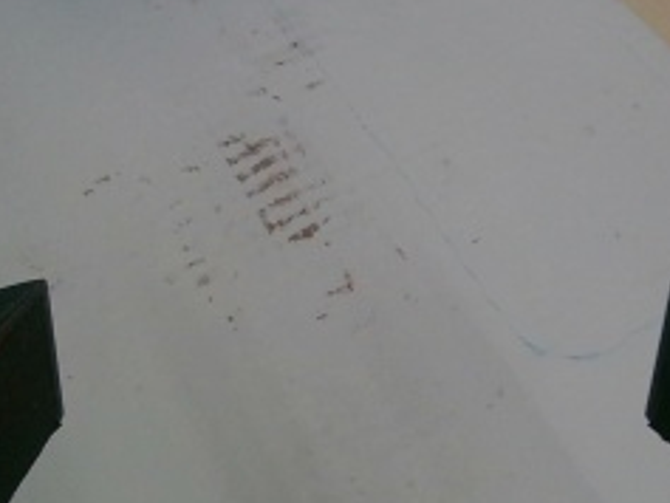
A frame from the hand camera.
Q1. Which one is farther, camera-wise: the spot at (x=490, y=86) or the spot at (x=72, y=204)?
(A) the spot at (x=72, y=204)
(B) the spot at (x=490, y=86)
A1. B

Q2. How far is the spot at (x=179, y=66) from me, looking through this camera?
(A) 34.1 centimeters
(B) 20.1 centimeters
(C) 11.8 centimeters
(D) 57.9 centimeters
A2. A

Q3. Please give distance of the spot at (x=151, y=456) from the spot at (x=179, y=66).
(A) 10.9 centimeters
(B) 41.3 centimeters
(C) 21.2 centimeters
A3. C

Q4. Measured from the camera, is the spot at (x=527, y=18) farther than the spot at (x=326, y=241)?
(A) Yes
(B) No
A4. A

Q5. Quick one: depth of the spot at (x=151, y=456)?
(A) 24.4 centimeters
(B) 11.2 centimeters
(C) 2.4 centimeters
(D) 5.1 centimeters
A5. A

Q6. i need the depth for the spot at (x=660, y=402)
(A) 6.2 centimeters
(B) 15.0 centimeters
(C) 4.0 centimeters
(D) 9.7 centimeters
A6. D

